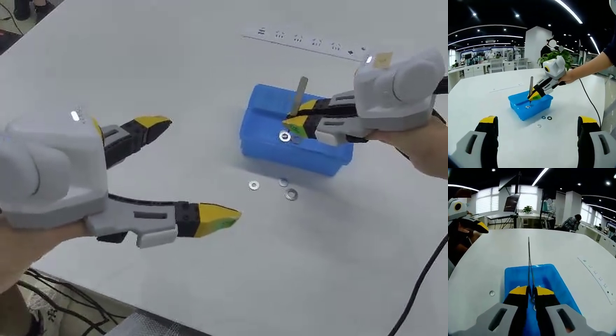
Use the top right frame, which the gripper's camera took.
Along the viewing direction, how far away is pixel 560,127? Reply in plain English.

That's 0.216 m.

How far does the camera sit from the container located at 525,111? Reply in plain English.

It's 0.235 m away.

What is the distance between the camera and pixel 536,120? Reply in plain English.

Somewhere near 0.256 m.

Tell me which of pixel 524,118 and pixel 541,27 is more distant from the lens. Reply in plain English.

Pixel 541,27 lies farther out.

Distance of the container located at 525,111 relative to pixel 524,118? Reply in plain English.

Looks like 0.036 m.

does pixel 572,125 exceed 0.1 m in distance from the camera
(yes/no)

yes

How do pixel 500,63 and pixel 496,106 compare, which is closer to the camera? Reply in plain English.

Should be pixel 496,106.

